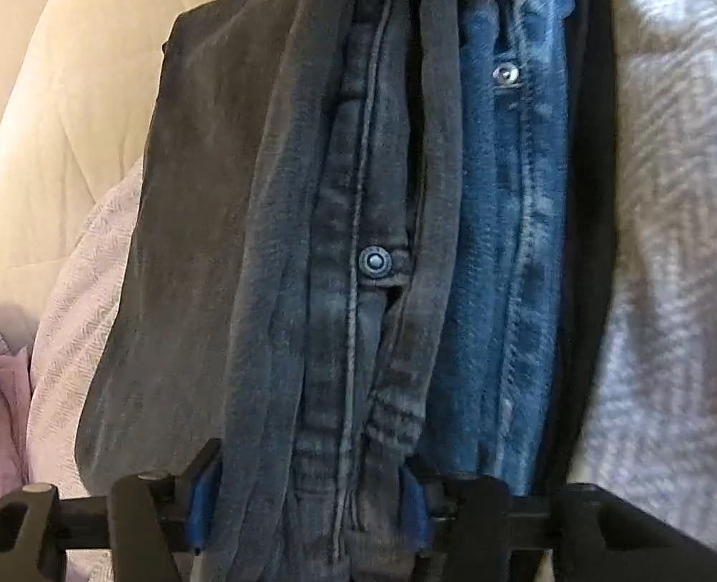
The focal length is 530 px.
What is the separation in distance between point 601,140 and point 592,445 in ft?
0.25

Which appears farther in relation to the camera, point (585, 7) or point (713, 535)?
point (585, 7)

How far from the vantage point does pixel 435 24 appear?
123mm

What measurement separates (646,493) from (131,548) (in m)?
0.10

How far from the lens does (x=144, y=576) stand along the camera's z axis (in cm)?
6.2

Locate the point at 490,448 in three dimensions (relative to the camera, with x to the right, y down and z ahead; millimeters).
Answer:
(32, 37, 121)

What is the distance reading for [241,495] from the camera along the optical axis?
0.365 ft

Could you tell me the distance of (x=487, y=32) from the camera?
13.5cm

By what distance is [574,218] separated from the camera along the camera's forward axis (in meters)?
0.13

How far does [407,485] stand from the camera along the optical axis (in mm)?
108

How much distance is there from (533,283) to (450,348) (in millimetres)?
25

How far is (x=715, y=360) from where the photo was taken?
0.09 m

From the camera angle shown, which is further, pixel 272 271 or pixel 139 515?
pixel 272 271

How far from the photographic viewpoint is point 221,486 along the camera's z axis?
0.11m

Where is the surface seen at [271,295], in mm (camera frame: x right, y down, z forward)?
(-19, 1, 115)

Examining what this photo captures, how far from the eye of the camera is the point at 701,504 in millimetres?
85

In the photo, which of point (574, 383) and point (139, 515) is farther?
point (574, 383)

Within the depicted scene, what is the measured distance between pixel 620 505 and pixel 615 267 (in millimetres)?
58

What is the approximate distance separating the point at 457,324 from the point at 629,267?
0.04m

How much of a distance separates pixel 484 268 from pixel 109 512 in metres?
0.10

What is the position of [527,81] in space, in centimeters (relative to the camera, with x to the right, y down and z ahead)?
(4.6, -5.7, 13.1)
